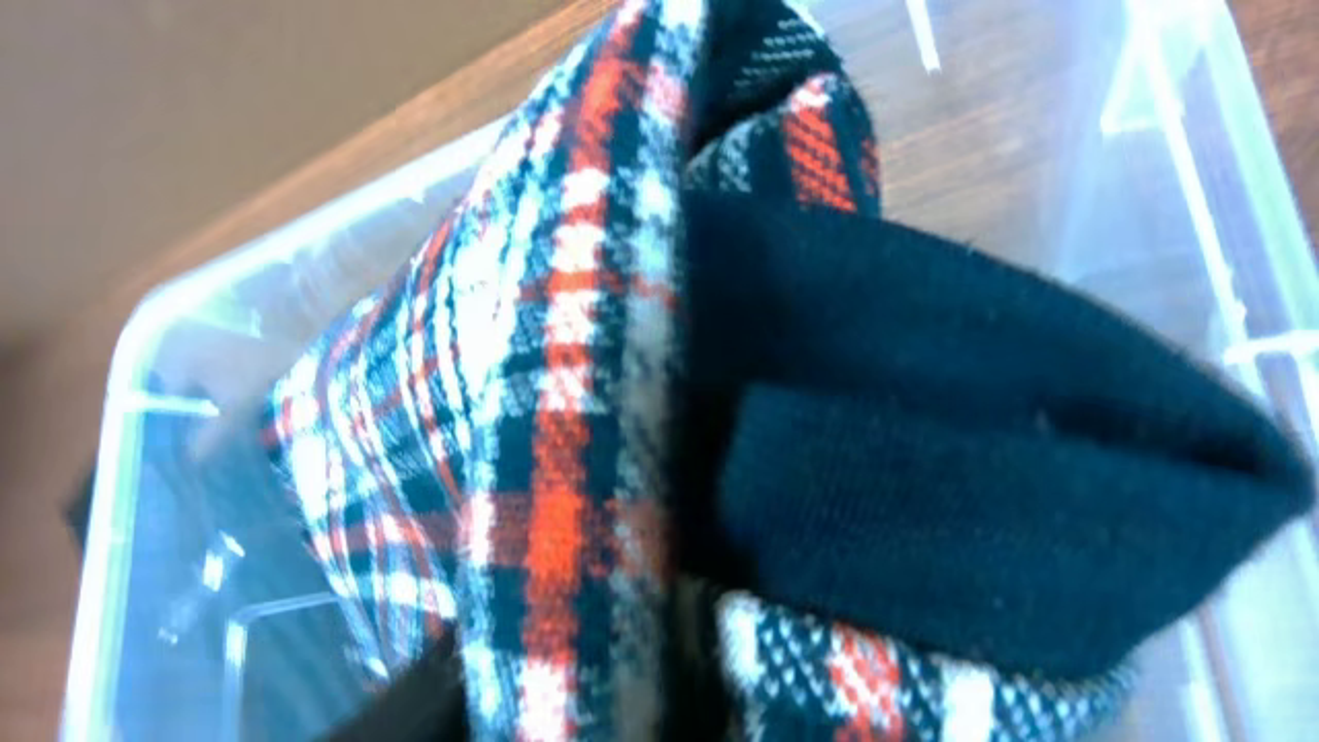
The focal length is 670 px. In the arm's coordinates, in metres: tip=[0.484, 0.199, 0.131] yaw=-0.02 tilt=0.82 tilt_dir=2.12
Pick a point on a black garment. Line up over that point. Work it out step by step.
Black garment: pixel (977, 481)
Where the gripper would land: (876, 569)
Error right in the image ≈ 0.046 m
Error up in the image ≈ 0.016 m
Image right, in the arm's axes = (cos(yaw), sin(yaw)) = (cos(-0.02), sin(-0.02)) = (1.000, -0.020)
Image up, in the arm's axes = (-sin(yaw), cos(yaw)) = (0.020, 1.000)
Move = error right × image right + error up × image up = 0.046 × (1.000, -0.020) + 0.016 × (0.020, 1.000) = (0.046, 0.015) m
Goal = tip + move = (0.484, 0.199) + (0.046, 0.015) = (0.530, 0.214) m
Length of the move = √(0.046² + 0.015²) = 0.048 m
Lined up to begin with (within 0.02 m)? 0.048 ≥ 0.02, so no
